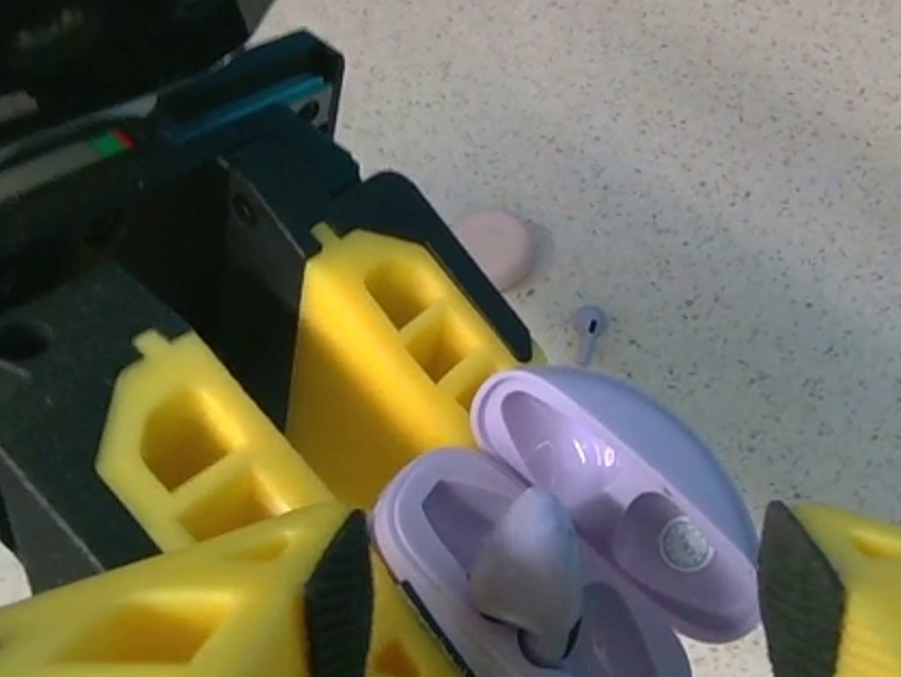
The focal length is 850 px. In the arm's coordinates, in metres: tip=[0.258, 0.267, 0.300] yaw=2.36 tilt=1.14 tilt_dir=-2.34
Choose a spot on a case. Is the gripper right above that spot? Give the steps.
Case: at (440, 524)
Going straight down, the gripper lands at: (568, 581)
Gap right in the image ~ -0.017 m
Gap up in the image ~ 0.009 m
Image right, in the arm's axes = (cos(yaw), sin(yaw)) = (cos(2.36), sin(2.36)) = (-0.710, 0.704)
Image up, in the arm's axes = (-sin(yaw), cos(yaw)) = (-0.704, -0.710)
Move = gap right * image right + gap up * image up = -0.017 * (-0.710, 0.704) + 0.009 * (-0.704, -0.710) = (0.006, -0.018) m
Goal = tip + move = (0.258, 0.267) + (0.006, -0.018) = (0.264, 0.249) m
Length of the move = sqrt(0.006**2 + (-0.018)**2) = 0.019 m
Lined up (within 0.02 m)? 0.019 < 0.02, so yes
